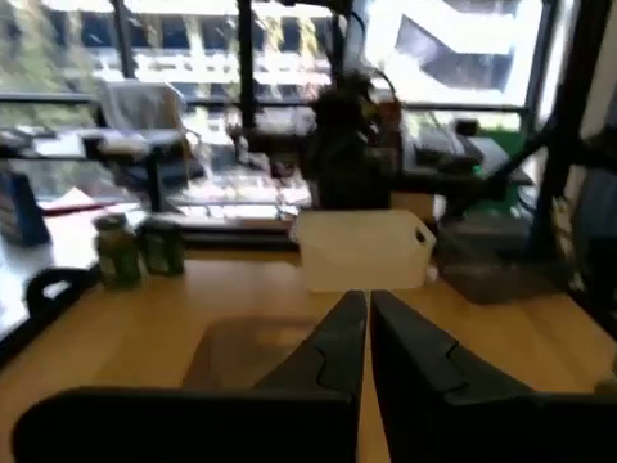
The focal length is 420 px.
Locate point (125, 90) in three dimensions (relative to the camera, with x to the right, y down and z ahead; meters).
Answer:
(-1.276, -0.983, 2.974)

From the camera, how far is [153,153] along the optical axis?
8.061 feet

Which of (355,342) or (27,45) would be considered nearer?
(355,342)

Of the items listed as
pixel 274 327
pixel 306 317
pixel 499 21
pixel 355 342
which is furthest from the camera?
pixel 499 21

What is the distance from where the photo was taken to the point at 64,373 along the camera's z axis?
0.463 m

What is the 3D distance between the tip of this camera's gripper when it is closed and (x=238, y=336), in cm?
32.2

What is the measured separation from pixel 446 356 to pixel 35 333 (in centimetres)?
59.3

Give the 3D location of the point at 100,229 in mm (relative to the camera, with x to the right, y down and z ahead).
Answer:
(-290, -2, 596)

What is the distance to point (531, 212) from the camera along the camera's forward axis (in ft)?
2.379

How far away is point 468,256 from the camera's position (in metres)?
0.607

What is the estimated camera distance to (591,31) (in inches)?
23.27

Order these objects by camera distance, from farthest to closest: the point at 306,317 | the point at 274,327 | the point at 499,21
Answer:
the point at 499,21 > the point at 306,317 > the point at 274,327

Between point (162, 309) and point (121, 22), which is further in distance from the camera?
point (121, 22)

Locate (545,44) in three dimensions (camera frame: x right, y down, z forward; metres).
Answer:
(1.650, -1.301, 2.801)

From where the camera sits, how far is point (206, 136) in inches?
125.75

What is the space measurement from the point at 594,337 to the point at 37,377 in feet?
2.168

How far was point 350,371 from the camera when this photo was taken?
64 mm

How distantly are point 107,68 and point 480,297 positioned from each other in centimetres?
318.2

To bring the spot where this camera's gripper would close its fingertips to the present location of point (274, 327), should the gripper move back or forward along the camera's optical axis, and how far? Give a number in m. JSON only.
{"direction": "forward", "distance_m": 0.307}

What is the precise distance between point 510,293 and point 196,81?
298.0cm

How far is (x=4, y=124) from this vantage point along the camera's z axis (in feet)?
9.673

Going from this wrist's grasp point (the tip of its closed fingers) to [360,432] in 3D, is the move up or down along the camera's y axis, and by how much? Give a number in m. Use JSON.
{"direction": "down", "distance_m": 0.166}

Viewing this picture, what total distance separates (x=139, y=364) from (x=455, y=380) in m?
0.483

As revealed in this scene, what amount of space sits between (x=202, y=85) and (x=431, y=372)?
10.913 ft

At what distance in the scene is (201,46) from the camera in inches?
119.09

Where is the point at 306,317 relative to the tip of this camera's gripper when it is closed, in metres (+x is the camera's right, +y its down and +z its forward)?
(-0.018, 0.095, 0.454)

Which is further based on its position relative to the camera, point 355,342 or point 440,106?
point 440,106
